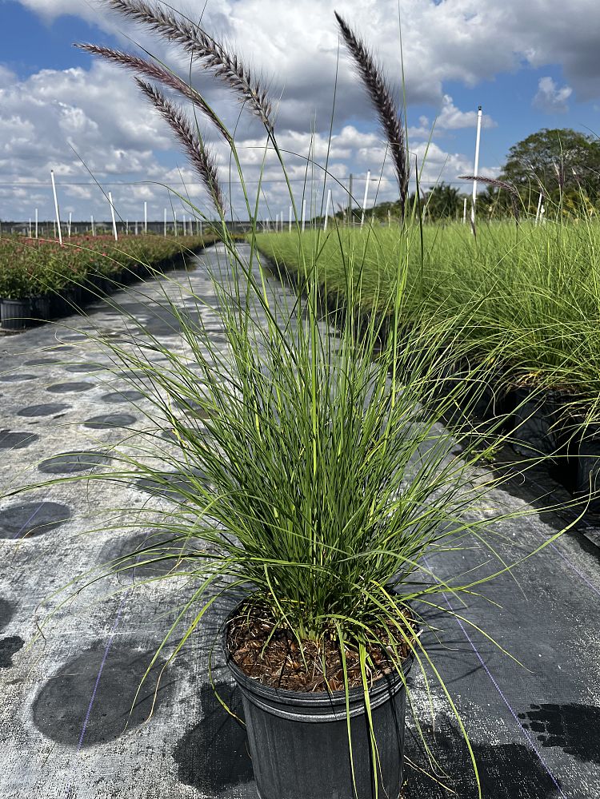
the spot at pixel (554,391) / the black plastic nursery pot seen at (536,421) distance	0.18 metres.
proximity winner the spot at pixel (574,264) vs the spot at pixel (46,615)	The spot at pixel (46,615).
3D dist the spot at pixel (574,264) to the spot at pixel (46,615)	2.15 metres.
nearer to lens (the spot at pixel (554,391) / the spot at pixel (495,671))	The spot at pixel (495,671).
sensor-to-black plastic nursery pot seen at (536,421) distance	3.11 metres.
